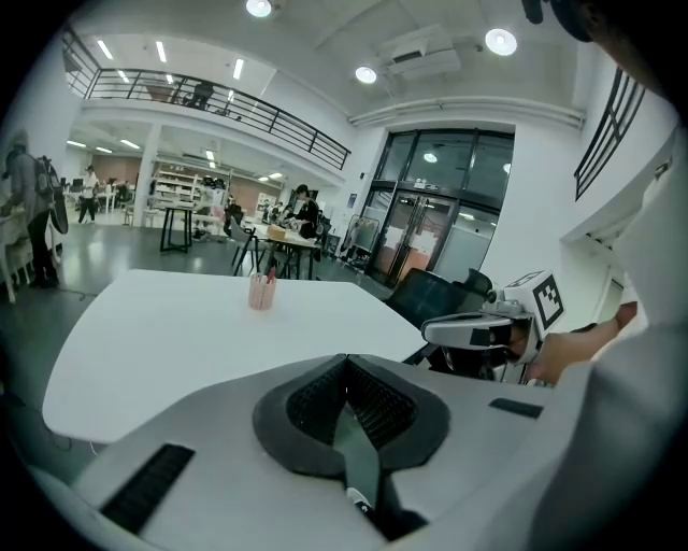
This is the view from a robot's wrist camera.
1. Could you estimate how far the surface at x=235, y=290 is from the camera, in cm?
Estimated at 55.6 cm.
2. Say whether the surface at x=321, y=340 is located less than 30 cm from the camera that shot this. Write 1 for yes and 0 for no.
0
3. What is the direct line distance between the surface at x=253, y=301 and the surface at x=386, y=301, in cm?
It's about 105.0 cm.
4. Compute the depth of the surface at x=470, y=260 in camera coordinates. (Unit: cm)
About 285.8 cm.
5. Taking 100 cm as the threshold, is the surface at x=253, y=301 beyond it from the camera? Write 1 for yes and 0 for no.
0
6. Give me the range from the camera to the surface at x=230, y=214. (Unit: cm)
Looks like 357.0 cm.
